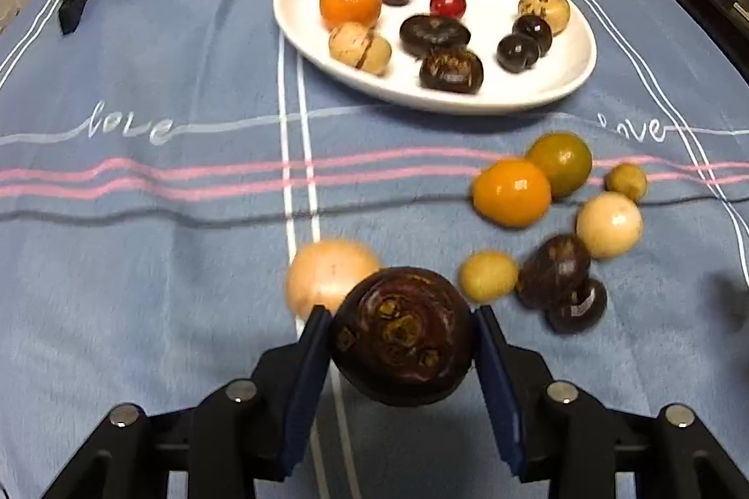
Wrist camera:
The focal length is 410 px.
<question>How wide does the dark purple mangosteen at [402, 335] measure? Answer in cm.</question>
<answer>approximately 4.0 cm</answer>
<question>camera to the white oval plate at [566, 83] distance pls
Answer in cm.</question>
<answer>approximately 25.2 cm</answer>
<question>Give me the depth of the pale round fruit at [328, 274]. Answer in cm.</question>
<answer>approximately 16.8 cm</answer>
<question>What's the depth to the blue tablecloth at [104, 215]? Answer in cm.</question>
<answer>approximately 18.7 cm</answer>
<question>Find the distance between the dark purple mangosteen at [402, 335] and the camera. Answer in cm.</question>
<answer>approximately 10.6 cm</answer>
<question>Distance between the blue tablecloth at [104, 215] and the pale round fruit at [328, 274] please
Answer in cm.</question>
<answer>approximately 14.2 cm</answer>
